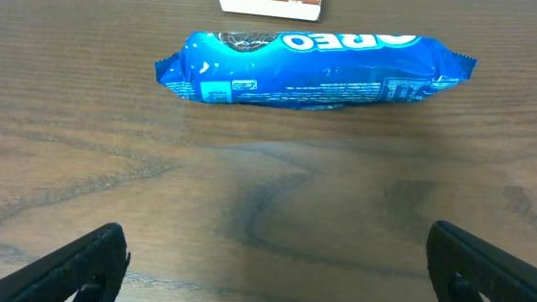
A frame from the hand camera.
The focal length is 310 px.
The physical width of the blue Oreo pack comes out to 47 millimeters.
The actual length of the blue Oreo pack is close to 175 millimeters.
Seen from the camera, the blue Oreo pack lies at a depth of 175 millimeters.
